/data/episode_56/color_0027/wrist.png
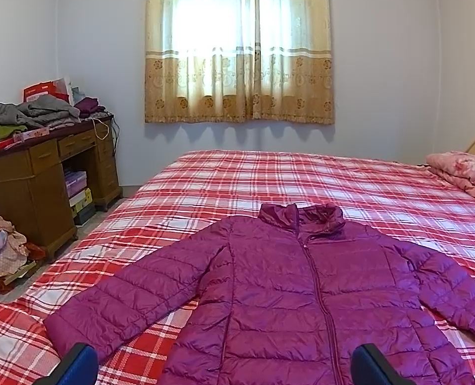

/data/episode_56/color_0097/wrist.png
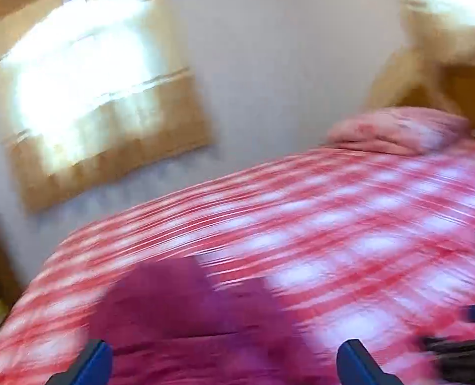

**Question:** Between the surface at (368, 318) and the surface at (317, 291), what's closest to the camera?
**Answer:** The surface at (368, 318) is nearer the lens.

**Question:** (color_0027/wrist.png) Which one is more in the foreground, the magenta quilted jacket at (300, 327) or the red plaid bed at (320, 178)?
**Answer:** The closer one is the magenta quilted jacket.

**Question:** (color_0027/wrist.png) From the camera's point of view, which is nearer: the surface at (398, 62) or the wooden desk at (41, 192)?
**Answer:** The closer one is the wooden desk at (41, 192).

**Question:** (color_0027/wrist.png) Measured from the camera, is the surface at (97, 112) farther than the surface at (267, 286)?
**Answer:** yes

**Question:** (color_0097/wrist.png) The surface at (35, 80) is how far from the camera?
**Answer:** It's roughly 1.754 m from the lens.

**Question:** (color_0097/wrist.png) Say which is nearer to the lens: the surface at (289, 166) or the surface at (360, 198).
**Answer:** The surface at (360, 198), it seems.

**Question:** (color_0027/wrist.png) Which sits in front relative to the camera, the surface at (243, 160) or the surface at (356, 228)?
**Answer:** The surface at (356, 228) is nearer.

